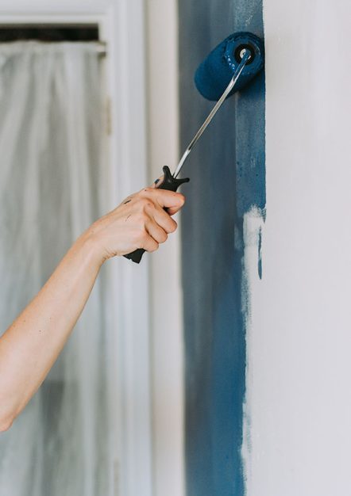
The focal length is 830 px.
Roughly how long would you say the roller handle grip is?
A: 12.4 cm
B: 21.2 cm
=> A
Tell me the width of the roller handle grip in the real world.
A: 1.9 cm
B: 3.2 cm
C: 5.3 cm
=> B
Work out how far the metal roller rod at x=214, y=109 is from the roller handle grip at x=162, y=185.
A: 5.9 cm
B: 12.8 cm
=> B
